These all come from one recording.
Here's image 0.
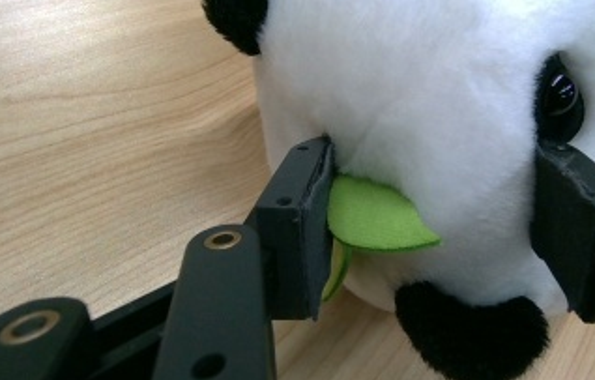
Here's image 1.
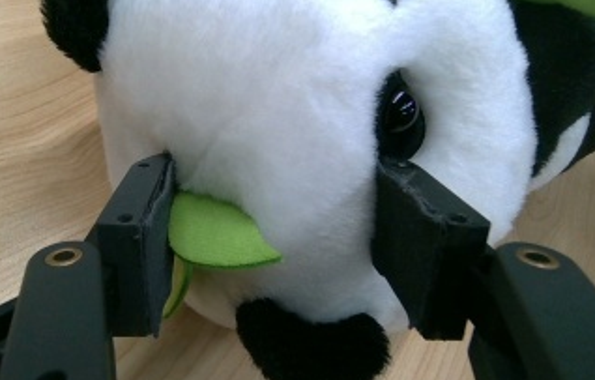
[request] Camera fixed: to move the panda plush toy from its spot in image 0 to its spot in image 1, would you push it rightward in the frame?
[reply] no
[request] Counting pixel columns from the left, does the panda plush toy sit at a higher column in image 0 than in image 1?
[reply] yes
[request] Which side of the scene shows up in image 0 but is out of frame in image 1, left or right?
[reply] left
